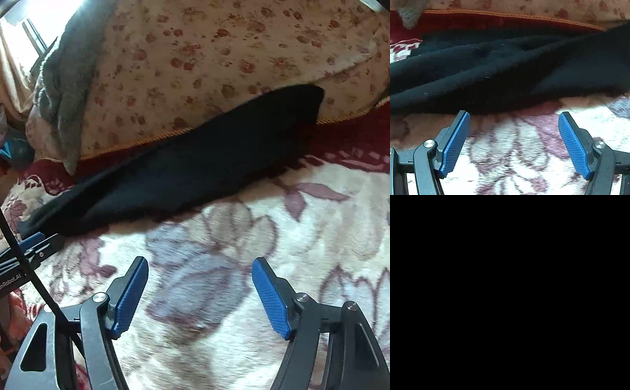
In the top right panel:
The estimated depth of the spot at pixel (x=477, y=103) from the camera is 7 inches.
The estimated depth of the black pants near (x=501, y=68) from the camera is 6 inches.
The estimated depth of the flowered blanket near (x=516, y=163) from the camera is 6 inches.
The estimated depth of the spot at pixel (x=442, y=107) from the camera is 6 inches.
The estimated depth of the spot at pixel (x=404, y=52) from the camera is 11 inches.
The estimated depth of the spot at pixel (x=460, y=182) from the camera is 5 inches.
